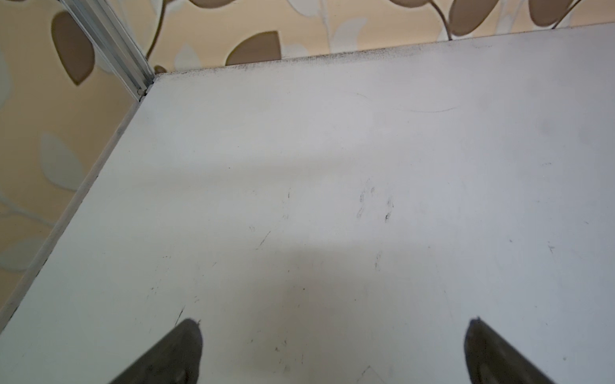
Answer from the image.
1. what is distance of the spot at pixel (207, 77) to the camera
about 0.415 meters
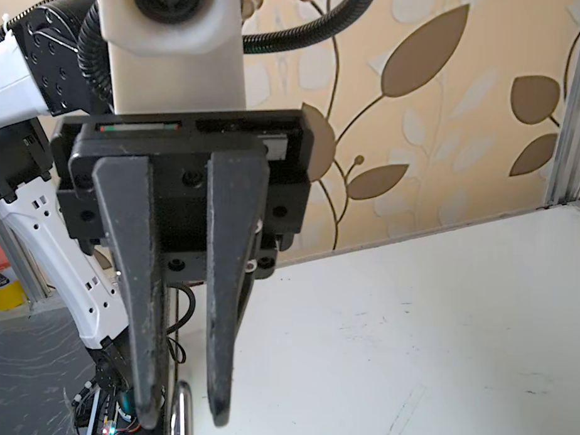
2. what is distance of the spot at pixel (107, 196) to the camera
about 0.133 meters
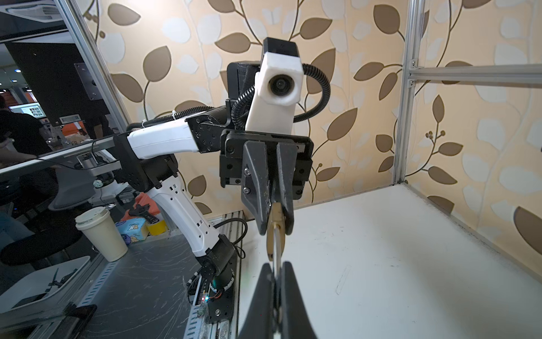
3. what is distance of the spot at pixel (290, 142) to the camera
about 0.198 meters
